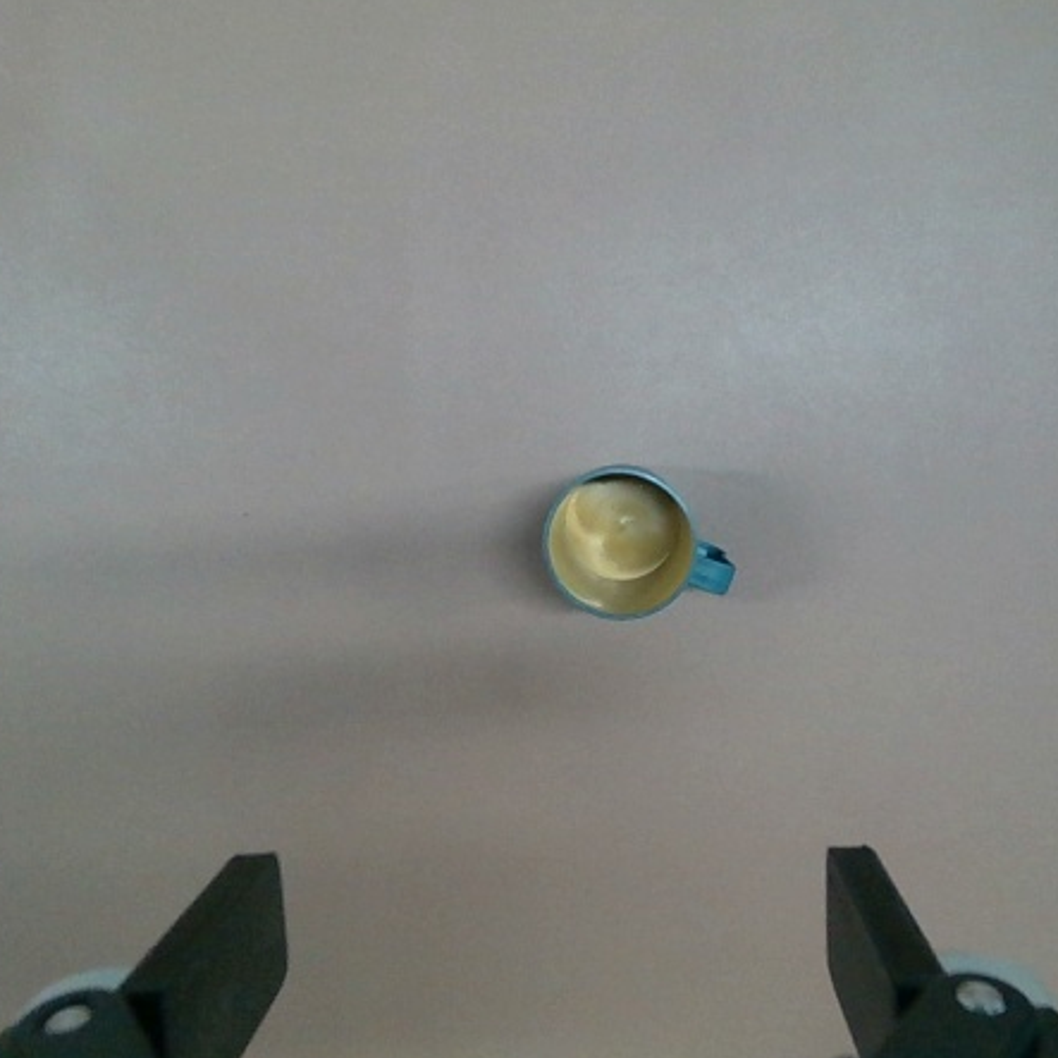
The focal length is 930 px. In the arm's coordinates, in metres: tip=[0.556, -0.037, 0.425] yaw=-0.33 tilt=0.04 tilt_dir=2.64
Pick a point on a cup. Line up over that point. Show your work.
Cup: pixel (626, 552)
Where the gripper would land: (624, 546)
Gap right in the image ≈ 0.001 m
Gap up in the image ≈ -0.004 m
Image right, in the arm's axes = (cos(yaw), sin(yaw)) = (cos(-0.33), sin(-0.33)) = (0.946, -0.324)
Image up, in the arm's axes = (-sin(yaw), cos(yaw)) = (0.324, 0.946)
Move = gap right × image right + gap up × image up = 0.001 × (0.946, -0.324) + (-0.004) × (0.324, 0.946) = (0.000, -0.004) m
New position = tip + move = (0.556, -0.037) + (0.000, -0.004) = (0.556, -0.041) m
Distance to move = √(0.000² + (-0.004)²) = 0.004 m
Lined up already (within 0.02 m)? 0.004 < 0.02, so yes
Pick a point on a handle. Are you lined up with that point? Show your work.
Handle: pixel (712, 576)
Where the gripper would land: (624, 546)
Gap right in the image ≈ 0.055 m
Gap up in the image ≈ -0.015 m
Image right, in the arm's axes = (cos(yaw), sin(yaw)) = (cos(-0.33), sin(-0.33)) = (0.946, -0.324)
Image up, in the arm's axes = (-sin(yaw), cos(yaw)) = (0.324, 0.946)
Move = gap right × image right + gap up × image up = 0.055 × (0.946, -0.324) + (-0.015) × (0.324, 0.946) = (0.047, -0.032) m
New position = tip + move = (0.556, -0.037) + (0.047, -0.032) = (0.603, -0.069) m
Distance to move = √(0.047² + (-0.032)²) = 0.057 m
Lined up (within 0.02 m)? 0.057 ≥ 0.02, so no
